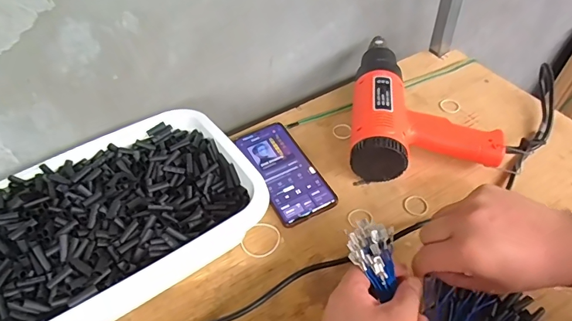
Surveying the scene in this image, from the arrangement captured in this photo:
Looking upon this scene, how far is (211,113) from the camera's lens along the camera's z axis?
653 millimetres

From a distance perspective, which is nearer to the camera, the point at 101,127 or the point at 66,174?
the point at 66,174

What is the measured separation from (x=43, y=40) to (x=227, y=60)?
0.795 feet

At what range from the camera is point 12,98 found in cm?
49.0

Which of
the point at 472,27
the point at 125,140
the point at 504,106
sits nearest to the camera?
the point at 125,140

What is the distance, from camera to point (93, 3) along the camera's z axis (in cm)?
47.5

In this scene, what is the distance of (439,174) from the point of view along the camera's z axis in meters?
0.545

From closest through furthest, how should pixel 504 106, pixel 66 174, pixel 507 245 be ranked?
pixel 507 245
pixel 66 174
pixel 504 106

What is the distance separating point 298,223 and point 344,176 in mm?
98

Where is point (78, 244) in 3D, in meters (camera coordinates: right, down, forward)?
(-0.201, 0.081, 0.404)

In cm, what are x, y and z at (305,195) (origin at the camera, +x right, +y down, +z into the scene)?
(2.5, 4.5, 52.5)

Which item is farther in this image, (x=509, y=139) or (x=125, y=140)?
(x=509, y=139)

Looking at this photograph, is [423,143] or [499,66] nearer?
[423,143]

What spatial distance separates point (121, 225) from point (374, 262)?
25.2 centimetres

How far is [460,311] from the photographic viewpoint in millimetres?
414

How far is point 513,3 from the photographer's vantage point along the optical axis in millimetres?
958

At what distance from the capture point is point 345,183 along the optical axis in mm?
550

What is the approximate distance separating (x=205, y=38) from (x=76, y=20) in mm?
170

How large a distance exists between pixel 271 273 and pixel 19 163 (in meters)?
0.355

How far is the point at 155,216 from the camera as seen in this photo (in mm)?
425

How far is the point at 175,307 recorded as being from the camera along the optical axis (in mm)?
445

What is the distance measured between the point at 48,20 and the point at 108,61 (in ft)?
0.262

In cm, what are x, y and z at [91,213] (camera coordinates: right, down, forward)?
(-20.2, 5.5, 43.1)
